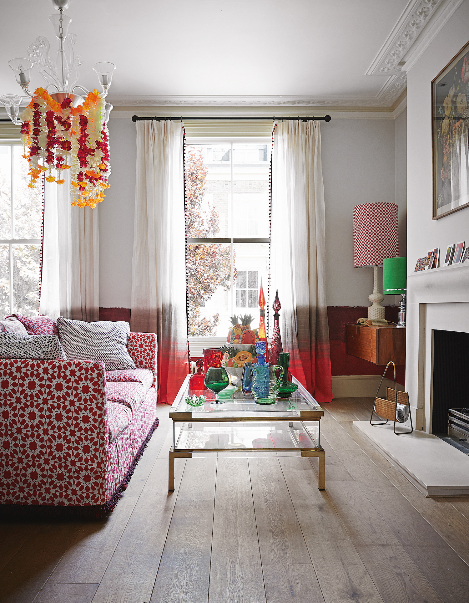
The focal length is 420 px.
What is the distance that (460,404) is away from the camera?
10.0 feet

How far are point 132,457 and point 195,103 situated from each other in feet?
11.4

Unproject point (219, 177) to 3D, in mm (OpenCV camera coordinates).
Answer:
(-159, -1327, 4504)

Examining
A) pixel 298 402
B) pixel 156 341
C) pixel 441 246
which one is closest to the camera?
pixel 298 402

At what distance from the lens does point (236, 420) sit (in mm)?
2174

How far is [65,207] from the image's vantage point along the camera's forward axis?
4250mm

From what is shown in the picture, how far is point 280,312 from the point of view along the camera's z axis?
169 inches

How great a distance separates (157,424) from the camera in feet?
11.2

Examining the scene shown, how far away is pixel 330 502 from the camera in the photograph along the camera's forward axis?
208 centimetres

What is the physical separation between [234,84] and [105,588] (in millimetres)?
3966

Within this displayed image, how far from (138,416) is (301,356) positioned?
201 centimetres

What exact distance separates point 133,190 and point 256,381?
9.15 feet

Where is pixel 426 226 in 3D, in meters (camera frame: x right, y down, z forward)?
(1.42, -0.55, 3.10)

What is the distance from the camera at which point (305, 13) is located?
116 inches

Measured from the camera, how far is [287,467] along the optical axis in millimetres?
2549

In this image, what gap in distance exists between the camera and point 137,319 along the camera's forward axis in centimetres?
421

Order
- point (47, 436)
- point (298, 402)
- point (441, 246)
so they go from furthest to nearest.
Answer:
point (441, 246) > point (298, 402) > point (47, 436)

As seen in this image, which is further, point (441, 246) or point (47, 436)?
point (441, 246)

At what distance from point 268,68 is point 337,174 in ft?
4.21

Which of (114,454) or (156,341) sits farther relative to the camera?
(156,341)

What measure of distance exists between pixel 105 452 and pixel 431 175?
279cm

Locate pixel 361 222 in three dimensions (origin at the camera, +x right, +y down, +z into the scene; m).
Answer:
(1.22, -0.76, 4.01)

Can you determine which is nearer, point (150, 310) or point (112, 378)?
point (112, 378)
